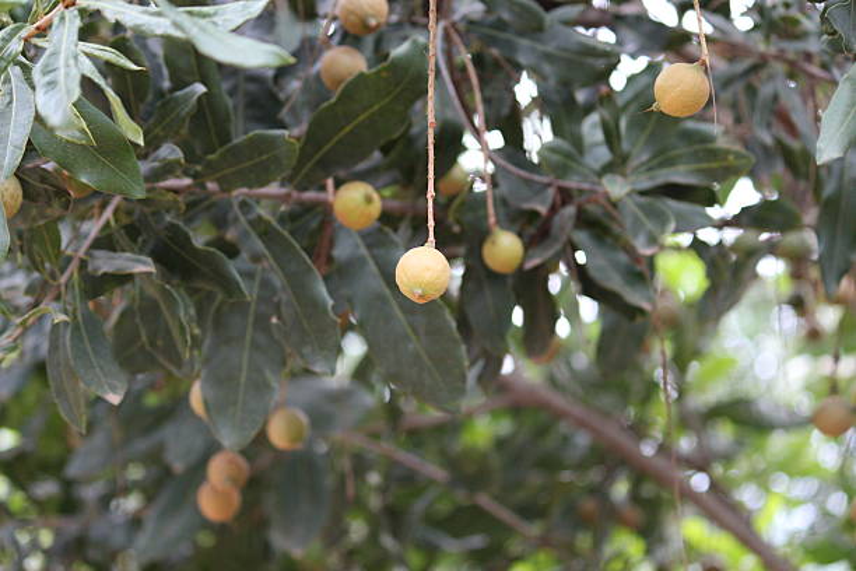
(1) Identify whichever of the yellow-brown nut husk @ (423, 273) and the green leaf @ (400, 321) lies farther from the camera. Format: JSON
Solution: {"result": "green leaf"}
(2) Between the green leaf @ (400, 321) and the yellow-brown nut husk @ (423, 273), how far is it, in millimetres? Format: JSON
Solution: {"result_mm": 225}
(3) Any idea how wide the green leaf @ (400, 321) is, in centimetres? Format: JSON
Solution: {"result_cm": 4.7}
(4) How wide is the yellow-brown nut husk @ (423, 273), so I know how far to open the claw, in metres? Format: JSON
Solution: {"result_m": 0.026}
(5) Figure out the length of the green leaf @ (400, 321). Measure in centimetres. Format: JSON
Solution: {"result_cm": 12.1}
